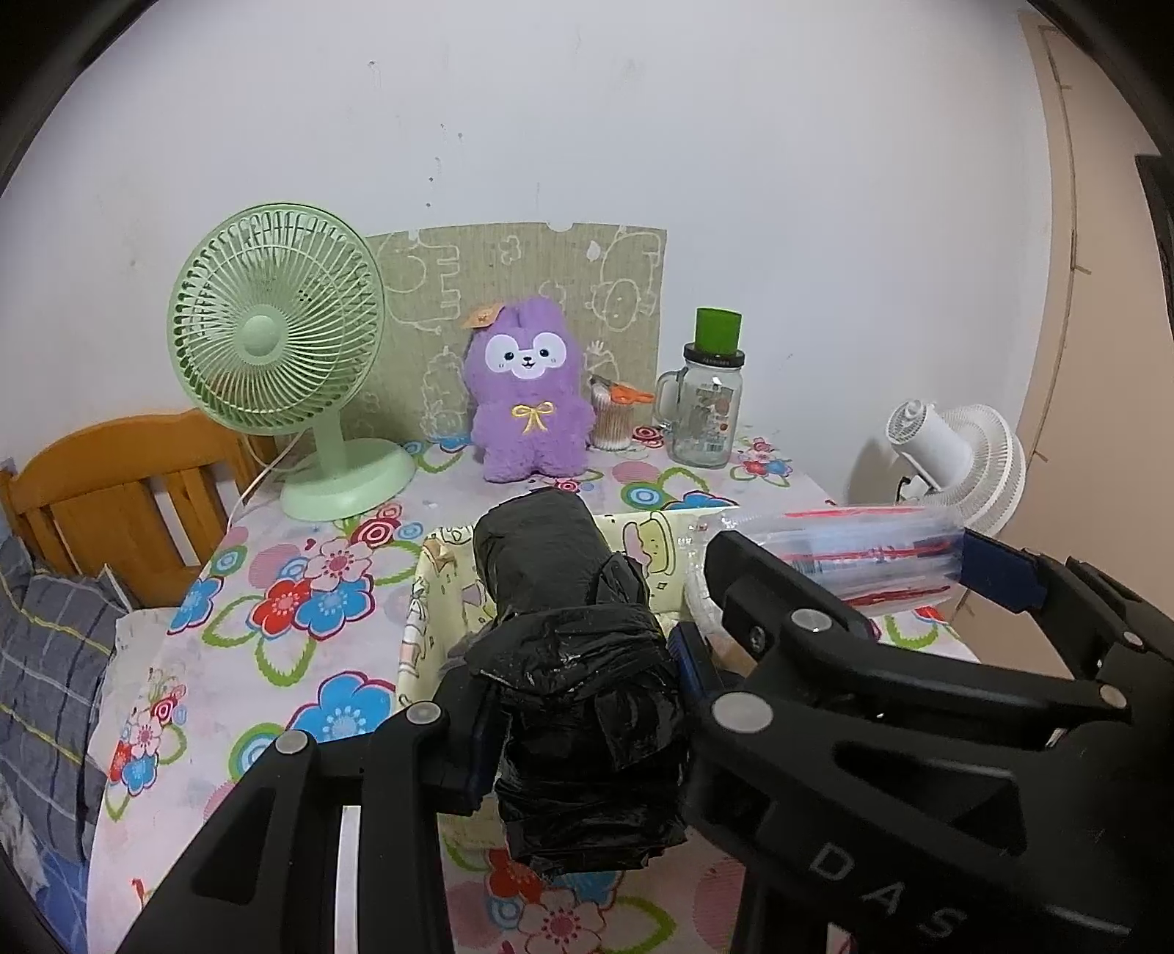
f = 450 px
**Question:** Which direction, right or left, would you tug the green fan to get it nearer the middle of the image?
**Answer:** right

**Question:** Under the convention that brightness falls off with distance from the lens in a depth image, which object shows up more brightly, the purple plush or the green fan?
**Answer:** the green fan

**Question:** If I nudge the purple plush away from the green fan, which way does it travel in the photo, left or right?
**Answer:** right

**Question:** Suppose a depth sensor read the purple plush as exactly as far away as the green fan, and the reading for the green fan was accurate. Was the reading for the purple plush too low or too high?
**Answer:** too low

